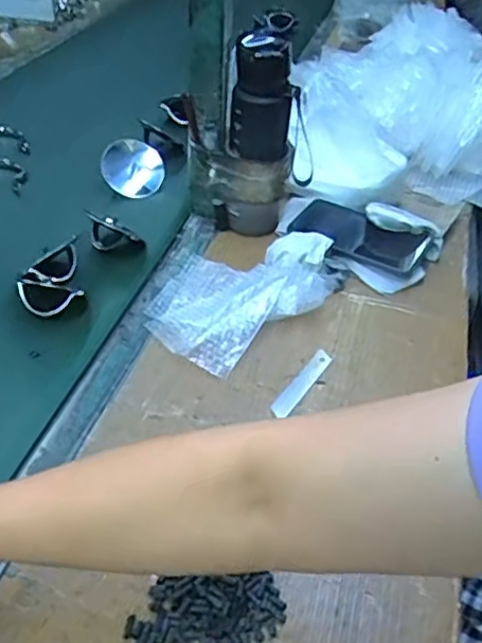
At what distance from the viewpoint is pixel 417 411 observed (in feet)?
0.986

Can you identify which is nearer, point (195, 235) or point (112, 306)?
point (112, 306)

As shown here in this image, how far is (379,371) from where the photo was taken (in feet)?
2.111

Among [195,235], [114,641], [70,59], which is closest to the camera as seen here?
[114,641]

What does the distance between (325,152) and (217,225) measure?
162 mm

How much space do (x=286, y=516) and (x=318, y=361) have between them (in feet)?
1.059

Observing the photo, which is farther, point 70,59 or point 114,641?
point 70,59

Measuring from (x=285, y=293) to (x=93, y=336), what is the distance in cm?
20.7

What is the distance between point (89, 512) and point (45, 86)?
3.561ft

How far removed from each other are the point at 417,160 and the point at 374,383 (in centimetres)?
41.3

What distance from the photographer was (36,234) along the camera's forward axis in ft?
2.570

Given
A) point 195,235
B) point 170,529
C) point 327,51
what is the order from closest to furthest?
point 170,529 → point 195,235 → point 327,51

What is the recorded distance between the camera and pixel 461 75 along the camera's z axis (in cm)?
91.2

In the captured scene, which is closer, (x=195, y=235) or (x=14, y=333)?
(x=14, y=333)

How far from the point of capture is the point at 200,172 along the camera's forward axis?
774 mm

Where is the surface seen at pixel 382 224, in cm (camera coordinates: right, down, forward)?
(16.7, -11.5, 75.0)

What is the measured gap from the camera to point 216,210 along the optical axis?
0.799 m

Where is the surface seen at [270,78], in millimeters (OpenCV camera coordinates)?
(33, -268, 696)

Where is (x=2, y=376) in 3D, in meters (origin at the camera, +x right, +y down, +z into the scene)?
(-0.226, 0.052, 0.596)

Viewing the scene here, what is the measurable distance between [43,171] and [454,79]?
1.985ft

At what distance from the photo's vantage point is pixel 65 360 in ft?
2.095

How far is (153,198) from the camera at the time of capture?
2.795ft

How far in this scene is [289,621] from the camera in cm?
44.5
